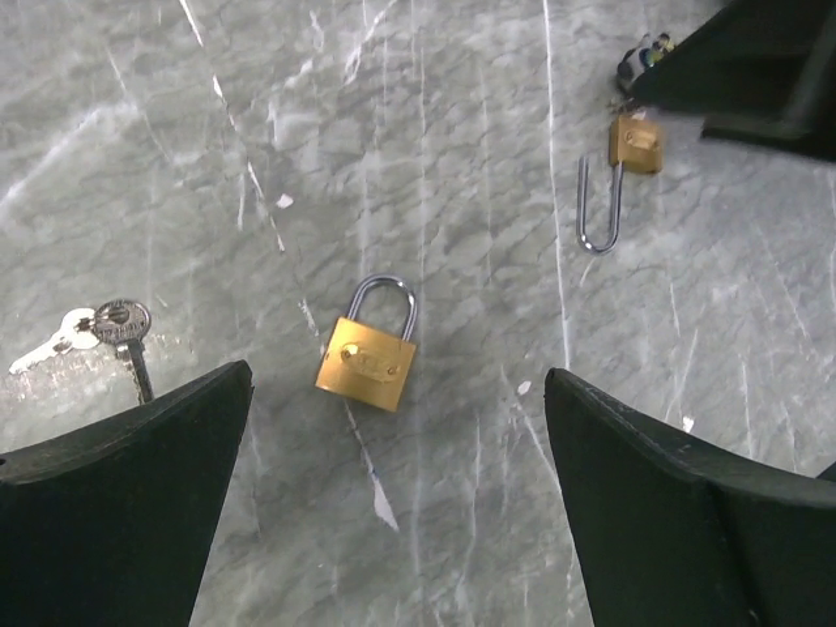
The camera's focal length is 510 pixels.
Give the coordinates of the key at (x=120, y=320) relative to where the fingertips meet when the gripper is closed, in millimeters, camera axes x right, y down, z forward.
(-109, -16, 47)

What would the coordinates of the brass padlock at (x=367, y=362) be in the camera's reference frame (x right, y down, z forward), in millimeters?
(-20, 19, 215)

